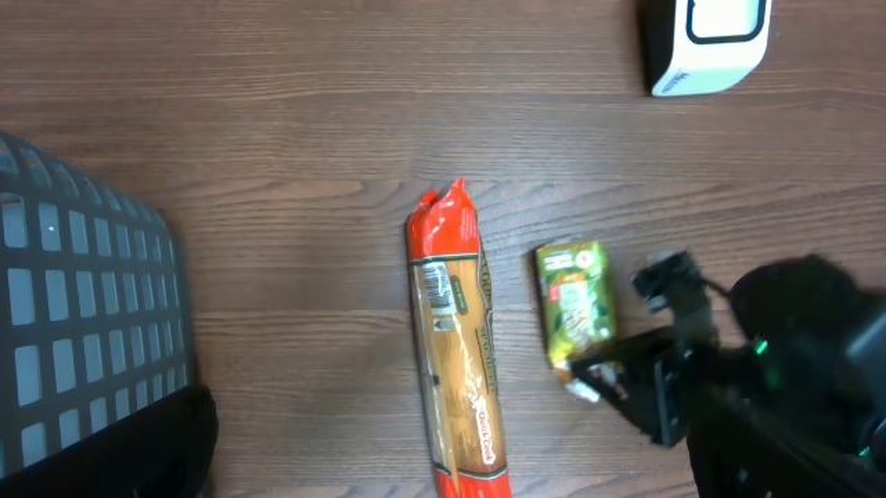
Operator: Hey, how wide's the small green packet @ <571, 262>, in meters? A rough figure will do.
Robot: Something like 0.06 m.
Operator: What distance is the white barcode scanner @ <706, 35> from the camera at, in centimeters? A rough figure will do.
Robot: Roughly 40 cm.
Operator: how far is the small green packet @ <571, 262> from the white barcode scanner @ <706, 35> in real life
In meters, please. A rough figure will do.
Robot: My estimate is 0.24 m.
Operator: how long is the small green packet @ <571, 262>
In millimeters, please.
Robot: Estimated 96 mm.
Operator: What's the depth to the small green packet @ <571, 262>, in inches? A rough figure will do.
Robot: Somewhere near 15 in.
